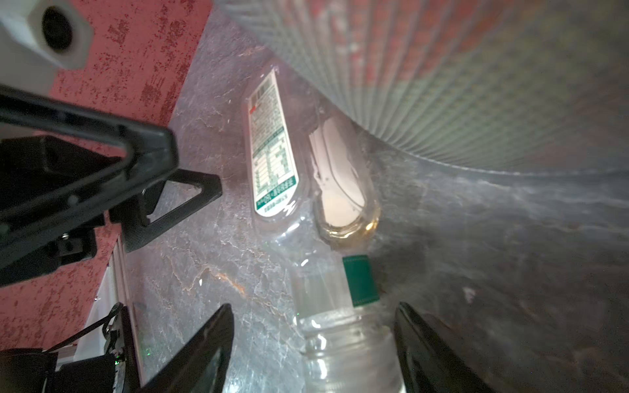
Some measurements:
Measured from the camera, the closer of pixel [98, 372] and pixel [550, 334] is pixel [550, 334].
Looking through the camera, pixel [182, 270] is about 27.6 centimetres away.
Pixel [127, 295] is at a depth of 38.4 centimetres.
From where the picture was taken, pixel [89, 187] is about 7.2 centimetres away.
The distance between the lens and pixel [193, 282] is 25.2 centimetres.
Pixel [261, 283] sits 18.2 centimetres from the camera.
